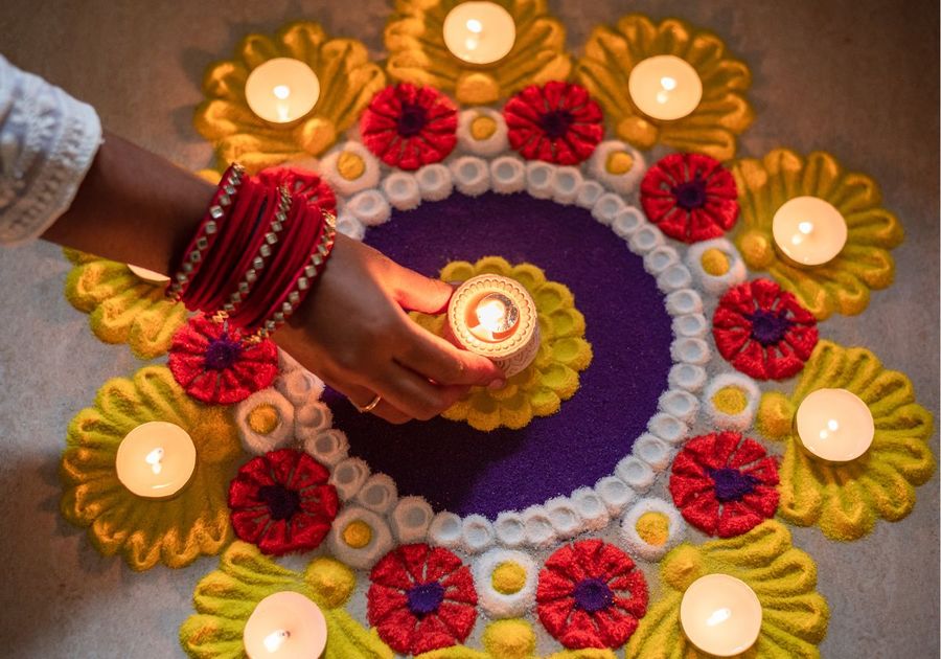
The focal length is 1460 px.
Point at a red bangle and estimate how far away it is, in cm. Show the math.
Position in the image: (206, 230)
Edges: (173, 298), (239, 165)
Span in pixels = sqrt((239 - 173)**2 + (298 - 165)**2) = 148 px
Actual span ~ 6.0 cm
Distance = focal length * actual span / span in pixels = 1460 * 6.0 / 148 = 59.2 cm
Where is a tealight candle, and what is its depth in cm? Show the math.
Position in the image: (496, 321)
Edges: (461, 285), (531, 361)
Span in pixels = sqrt((531 - 461)**2 + (361 - 285)**2) = 103 px
Actual span ~ 4.9 cm
Distance = focal length * actual span / span in pixels = 1460 * 4.9 / 103 = 69.5 cm
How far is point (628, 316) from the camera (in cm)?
73.0
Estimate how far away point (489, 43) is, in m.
0.77
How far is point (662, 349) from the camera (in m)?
0.72
